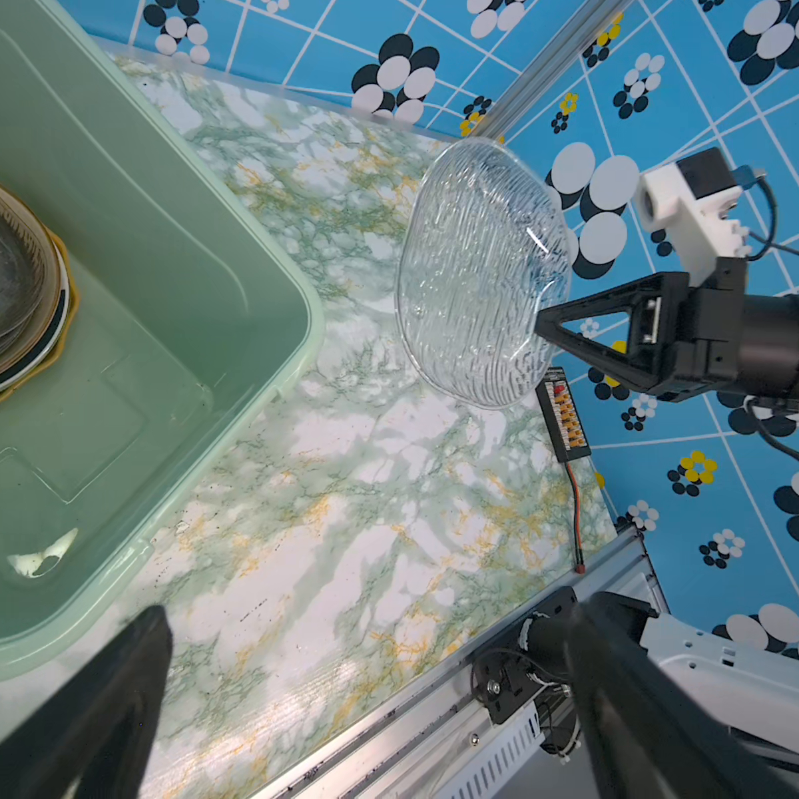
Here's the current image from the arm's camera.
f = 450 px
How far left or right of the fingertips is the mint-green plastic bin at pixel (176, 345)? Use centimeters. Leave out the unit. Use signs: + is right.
-17.1
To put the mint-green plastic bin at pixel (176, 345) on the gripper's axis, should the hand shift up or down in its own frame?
down
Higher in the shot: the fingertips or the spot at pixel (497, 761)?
the fingertips
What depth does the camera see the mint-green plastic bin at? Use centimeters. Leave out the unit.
41.7
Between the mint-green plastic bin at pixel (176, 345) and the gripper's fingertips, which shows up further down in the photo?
the gripper's fingertips
